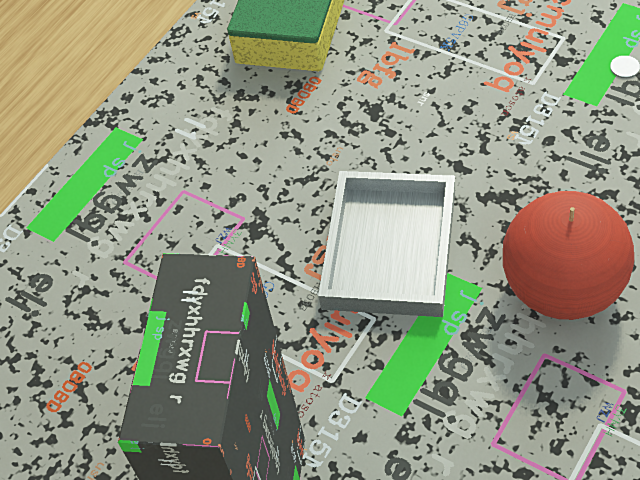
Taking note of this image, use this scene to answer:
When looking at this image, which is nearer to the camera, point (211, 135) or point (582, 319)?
point (582, 319)

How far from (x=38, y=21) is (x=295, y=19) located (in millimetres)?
1213

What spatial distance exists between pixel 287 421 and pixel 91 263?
21.8cm

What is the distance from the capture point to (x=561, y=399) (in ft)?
2.204

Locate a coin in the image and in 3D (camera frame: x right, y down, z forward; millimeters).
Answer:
[625,67], at (214, -121, 813)

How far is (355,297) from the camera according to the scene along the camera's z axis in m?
0.709

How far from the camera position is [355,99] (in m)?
0.826

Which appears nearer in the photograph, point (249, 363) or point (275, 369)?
point (249, 363)

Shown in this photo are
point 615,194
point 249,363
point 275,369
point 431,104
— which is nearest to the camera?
point 249,363

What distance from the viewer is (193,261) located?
52.4 centimetres

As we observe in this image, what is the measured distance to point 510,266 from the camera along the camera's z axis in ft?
2.216

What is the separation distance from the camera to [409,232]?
2.458 feet

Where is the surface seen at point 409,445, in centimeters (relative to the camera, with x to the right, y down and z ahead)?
(5.1, 11.8, 66.6)

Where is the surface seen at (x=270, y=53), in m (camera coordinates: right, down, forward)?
(-0.036, -0.135, 0.840)

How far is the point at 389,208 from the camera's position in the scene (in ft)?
2.501

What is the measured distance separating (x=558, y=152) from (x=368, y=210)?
0.135 m

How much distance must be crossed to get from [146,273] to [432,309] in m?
0.190

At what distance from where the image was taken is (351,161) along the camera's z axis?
0.793m
